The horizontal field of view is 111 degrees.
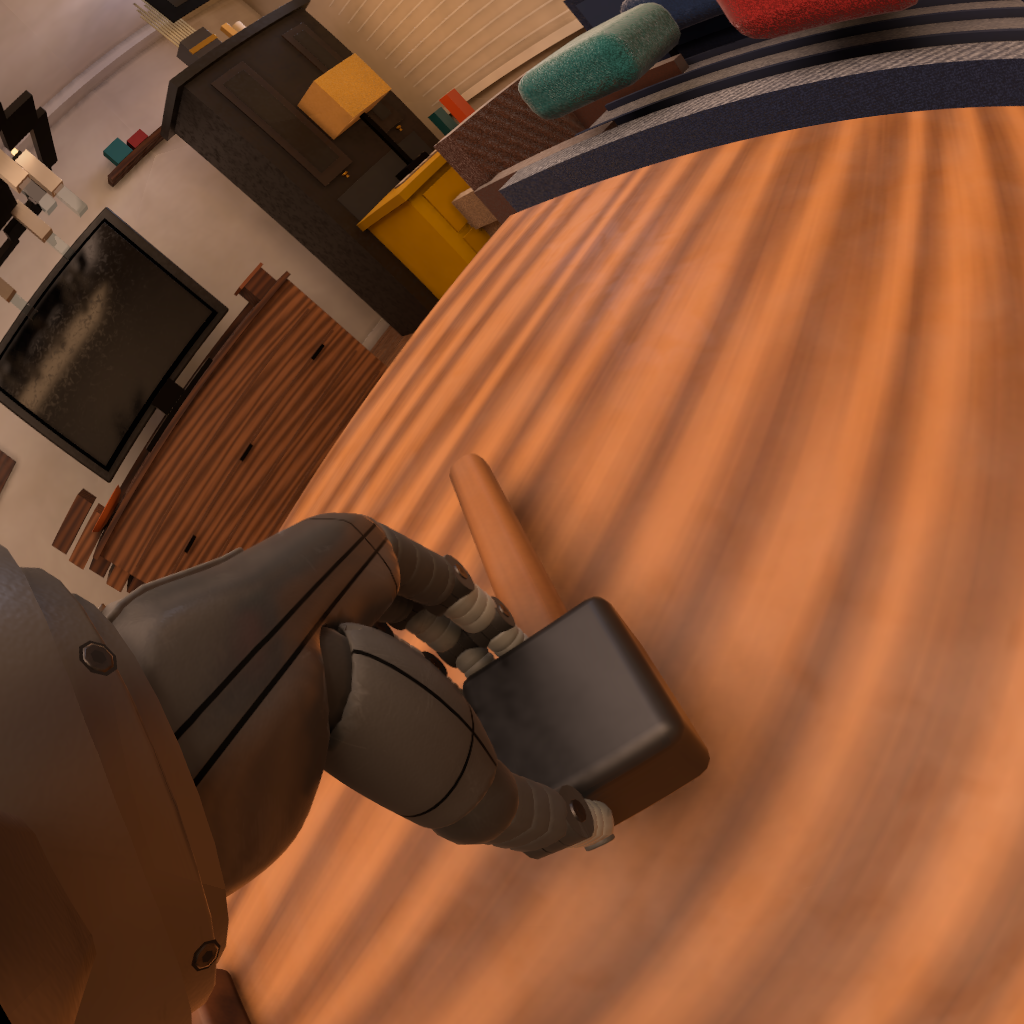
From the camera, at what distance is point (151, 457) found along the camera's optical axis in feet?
6.92

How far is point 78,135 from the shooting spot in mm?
1936

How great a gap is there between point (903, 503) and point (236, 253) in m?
3.77

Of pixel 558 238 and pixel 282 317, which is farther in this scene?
pixel 282 317

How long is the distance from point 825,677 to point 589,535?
5.14 inches

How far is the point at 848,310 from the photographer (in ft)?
0.70

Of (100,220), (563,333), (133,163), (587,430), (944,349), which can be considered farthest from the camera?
(133,163)

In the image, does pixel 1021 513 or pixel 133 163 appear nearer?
pixel 1021 513

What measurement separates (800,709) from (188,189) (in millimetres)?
3927

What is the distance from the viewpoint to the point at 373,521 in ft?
0.40

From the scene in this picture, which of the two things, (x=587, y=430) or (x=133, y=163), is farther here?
(x=133, y=163)

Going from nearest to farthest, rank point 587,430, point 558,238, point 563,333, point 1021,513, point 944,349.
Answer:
1. point 1021,513
2. point 944,349
3. point 587,430
4. point 563,333
5. point 558,238

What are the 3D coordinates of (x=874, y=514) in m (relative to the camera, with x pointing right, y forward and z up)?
(0.134, 0.163, -0.001)

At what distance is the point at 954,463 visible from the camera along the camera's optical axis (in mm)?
148

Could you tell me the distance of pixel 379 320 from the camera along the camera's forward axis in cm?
363.2

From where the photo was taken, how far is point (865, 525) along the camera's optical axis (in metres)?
0.16

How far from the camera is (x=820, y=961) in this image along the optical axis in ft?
0.31

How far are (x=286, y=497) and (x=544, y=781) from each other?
2.78m

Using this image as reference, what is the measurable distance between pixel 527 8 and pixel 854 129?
291.8cm

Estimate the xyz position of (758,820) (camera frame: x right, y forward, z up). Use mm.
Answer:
(78, 135, -98)

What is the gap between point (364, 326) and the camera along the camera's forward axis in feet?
11.71

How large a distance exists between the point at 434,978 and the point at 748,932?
0.443ft

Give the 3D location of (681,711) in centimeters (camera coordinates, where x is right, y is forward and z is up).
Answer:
(4.6, 13.2, -5.5)
